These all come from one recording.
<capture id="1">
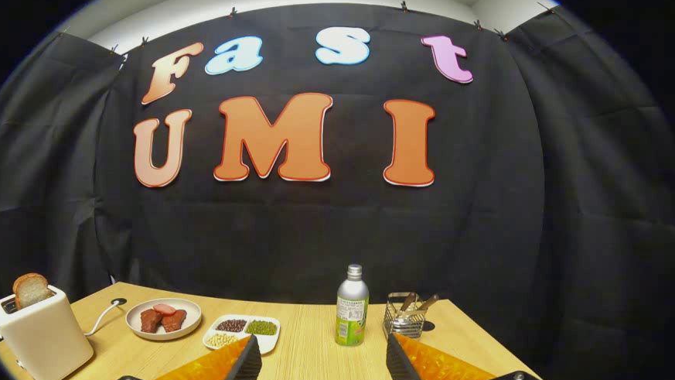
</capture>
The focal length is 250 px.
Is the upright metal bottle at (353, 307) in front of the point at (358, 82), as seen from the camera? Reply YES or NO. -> YES
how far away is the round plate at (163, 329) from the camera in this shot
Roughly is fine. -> roughly 0.39 metres
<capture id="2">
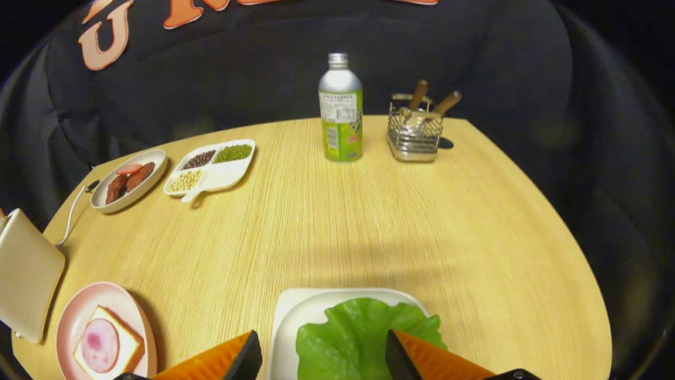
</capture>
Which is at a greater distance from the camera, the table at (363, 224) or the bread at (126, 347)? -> the table
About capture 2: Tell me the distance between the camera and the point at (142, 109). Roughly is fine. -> roughly 0.63 metres
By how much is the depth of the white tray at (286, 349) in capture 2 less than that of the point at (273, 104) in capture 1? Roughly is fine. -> 0.63 metres
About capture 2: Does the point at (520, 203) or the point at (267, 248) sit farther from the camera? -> the point at (520, 203)
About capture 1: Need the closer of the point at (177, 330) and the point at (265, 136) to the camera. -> the point at (177, 330)
